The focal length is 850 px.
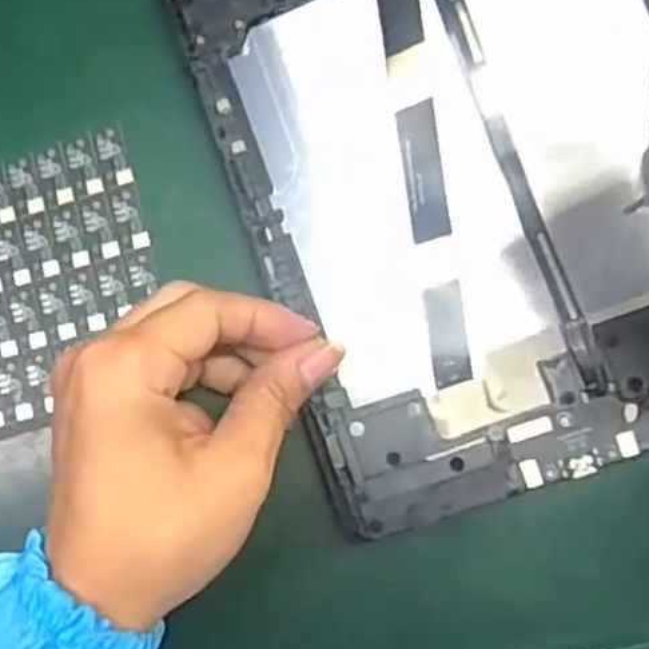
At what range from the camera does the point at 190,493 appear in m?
0.24

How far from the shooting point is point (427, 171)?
0.30 meters

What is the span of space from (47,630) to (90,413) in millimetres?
64

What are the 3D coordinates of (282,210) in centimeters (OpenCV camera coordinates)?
(-1.6, -3.9, 30.0)

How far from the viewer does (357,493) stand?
288 millimetres

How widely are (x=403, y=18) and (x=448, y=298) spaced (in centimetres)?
9.6

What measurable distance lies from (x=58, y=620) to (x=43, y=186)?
16.7 cm

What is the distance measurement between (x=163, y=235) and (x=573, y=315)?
14.5cm

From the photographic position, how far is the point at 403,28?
305 millimetres

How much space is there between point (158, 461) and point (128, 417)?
15 mm

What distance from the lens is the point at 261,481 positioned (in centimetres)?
25.3

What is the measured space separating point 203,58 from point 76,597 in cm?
18.9

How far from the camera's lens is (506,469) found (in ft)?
0.94

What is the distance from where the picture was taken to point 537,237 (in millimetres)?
298

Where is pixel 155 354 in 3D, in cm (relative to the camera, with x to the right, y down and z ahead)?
(-4.9, 0.9, 24.0)

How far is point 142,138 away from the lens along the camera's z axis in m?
0.32

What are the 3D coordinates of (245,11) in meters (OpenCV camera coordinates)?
(-0.029, -0.108, 0.307)

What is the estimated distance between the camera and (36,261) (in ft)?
1.04
